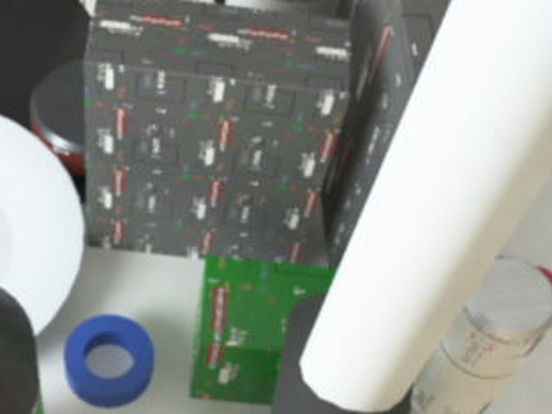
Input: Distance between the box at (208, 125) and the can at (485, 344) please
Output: 0.194 meters
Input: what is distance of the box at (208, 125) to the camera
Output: 0.605 meters
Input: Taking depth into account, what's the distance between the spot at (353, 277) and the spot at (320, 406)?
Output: 0.094 meters
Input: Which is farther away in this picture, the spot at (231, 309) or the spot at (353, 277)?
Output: the spot at (231, 309)
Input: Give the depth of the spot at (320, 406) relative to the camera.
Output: 0.472 meters
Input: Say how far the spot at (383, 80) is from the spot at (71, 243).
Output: 0.235 meters
